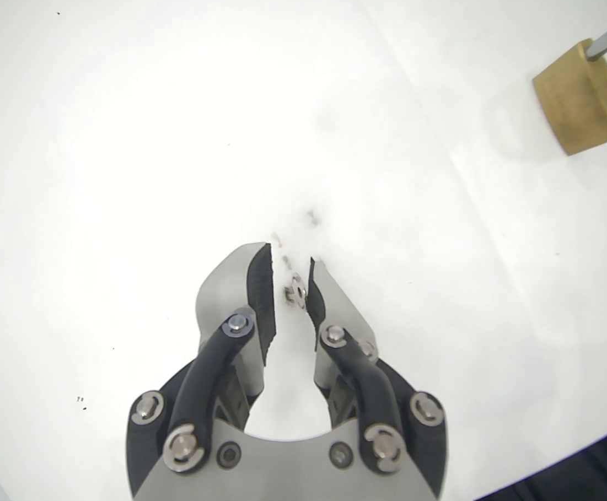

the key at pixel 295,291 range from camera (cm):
15.0
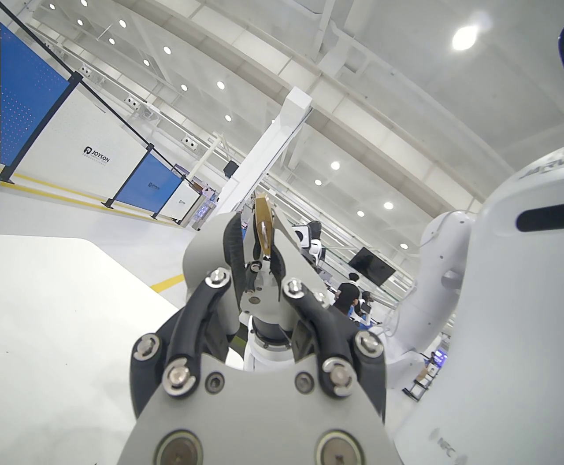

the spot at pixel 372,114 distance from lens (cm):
341.0
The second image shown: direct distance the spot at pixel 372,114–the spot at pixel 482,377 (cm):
417.9
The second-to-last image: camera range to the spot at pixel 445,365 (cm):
14.4
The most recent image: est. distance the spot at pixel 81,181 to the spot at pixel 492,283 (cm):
334.4
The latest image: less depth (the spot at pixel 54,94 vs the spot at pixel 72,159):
spot at pixel 54,94
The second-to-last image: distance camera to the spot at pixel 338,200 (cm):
14.7
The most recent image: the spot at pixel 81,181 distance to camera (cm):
239.1
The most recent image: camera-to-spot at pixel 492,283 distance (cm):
20.6
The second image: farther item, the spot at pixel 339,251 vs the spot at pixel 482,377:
spot at pixel 339,251
